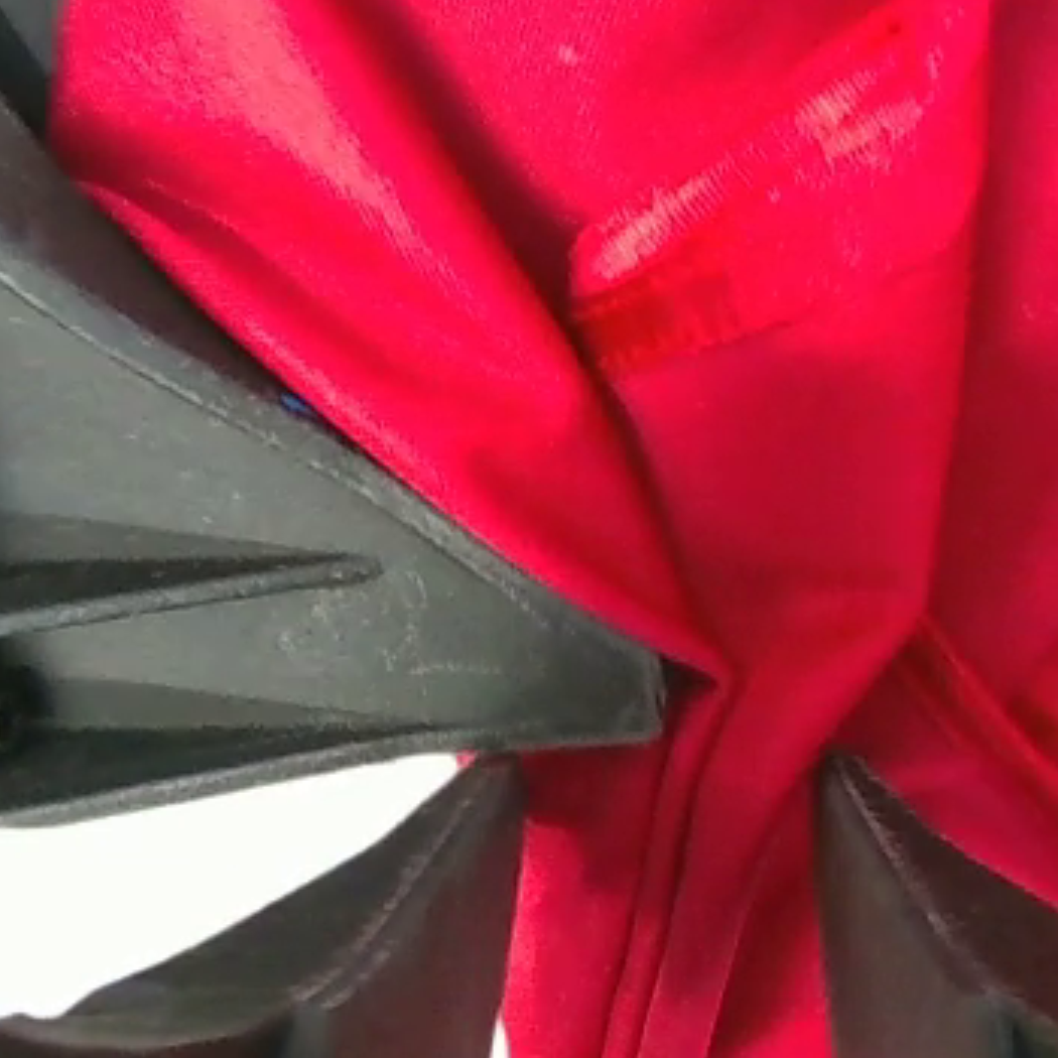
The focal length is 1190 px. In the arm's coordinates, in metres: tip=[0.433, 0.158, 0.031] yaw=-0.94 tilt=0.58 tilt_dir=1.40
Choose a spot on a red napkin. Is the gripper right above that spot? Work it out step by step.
Red napkin: at (1047, 324)
Where the gripper would land: (664, 776)
Error right in the picture ≈ 0.037 m
Error up in the picture ≈ 0.057 m
Picture right, in the arm's axes = (cos(yaw), sin(yaw)) = (cos(-0.94), sin(-0.94)) = (0.590, -0.808)
Picture up, in the arm's axes = (-sin(yaw), cos(yaw)) = (0.808, 0.590)
Move = error right × picture right + error up × picture up = 0.037 × (0.590, -0.808) + 0.057 × (0.808, 0.590) = (0.068, 0.004) m
New position = tip + move = (0.433, 0.158) + (0.068, 0.004) = (0.501, 0.162) m
Length of the move = √(0.068² + 0.004²) = 0.068 m
Lined up (within 0.02 m)? 0.068 ≥ 0.02, so no
